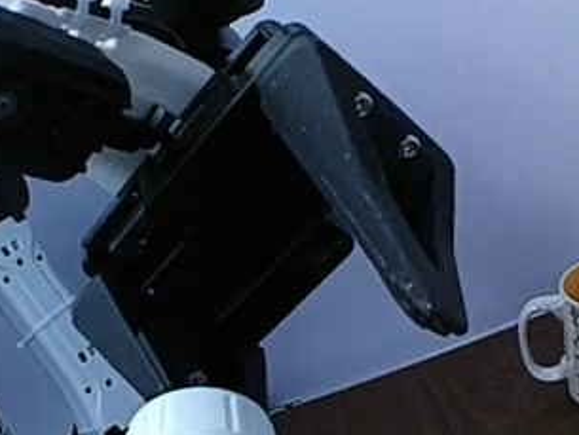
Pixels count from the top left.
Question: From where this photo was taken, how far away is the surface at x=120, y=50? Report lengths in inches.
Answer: 6.9in.

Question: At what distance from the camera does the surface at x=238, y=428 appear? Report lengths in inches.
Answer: 4.2in.

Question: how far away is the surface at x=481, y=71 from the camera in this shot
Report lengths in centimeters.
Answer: 67.7cm.

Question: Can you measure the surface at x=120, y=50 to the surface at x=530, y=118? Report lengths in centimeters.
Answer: 62.2cm.

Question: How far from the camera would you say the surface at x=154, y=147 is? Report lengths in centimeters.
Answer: 19.1cm.

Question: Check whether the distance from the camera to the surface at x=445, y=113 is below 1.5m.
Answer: Yes.

